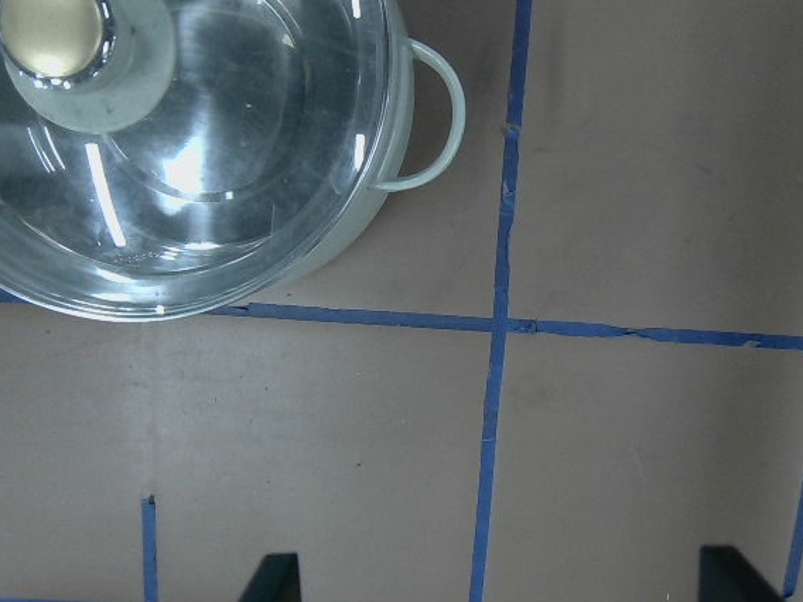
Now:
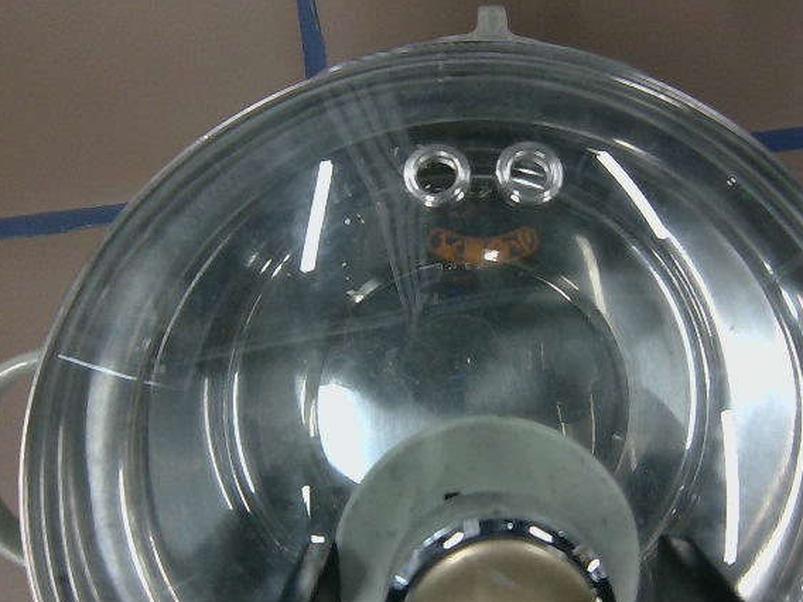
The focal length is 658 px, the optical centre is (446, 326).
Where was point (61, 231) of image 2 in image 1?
out of view
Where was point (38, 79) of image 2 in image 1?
out of view
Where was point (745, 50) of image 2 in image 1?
out of view
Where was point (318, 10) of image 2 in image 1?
out of view
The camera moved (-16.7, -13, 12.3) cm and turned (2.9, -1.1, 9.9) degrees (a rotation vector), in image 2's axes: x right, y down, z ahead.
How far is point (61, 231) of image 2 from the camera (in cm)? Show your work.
In image 1: out of view, so can't triangulate
Depth: about 30.5 cm
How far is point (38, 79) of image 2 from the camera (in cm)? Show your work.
In image 1: out of view, so can't triangulate
Depth: about 29.5 cm
